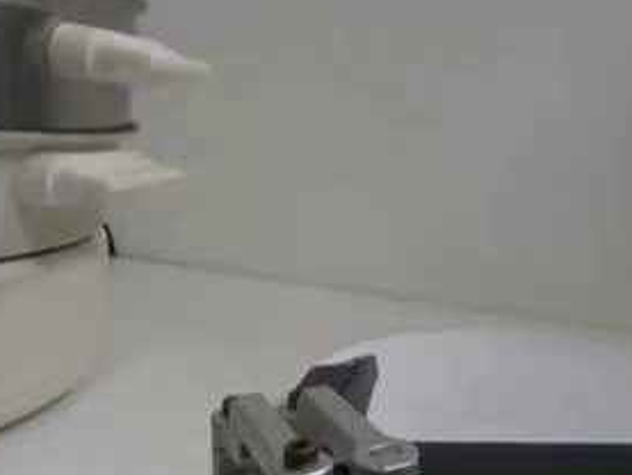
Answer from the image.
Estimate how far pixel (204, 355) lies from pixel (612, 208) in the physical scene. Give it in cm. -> Approximately 39.9 cm.
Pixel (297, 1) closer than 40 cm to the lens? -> No.
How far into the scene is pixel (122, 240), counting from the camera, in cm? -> Approximately 77.0 cm.
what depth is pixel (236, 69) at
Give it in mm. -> Approximately 721 mm.
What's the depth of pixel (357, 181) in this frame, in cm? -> Approximately 72.2 cm.
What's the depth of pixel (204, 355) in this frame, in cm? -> Approximately 54.4 cm.
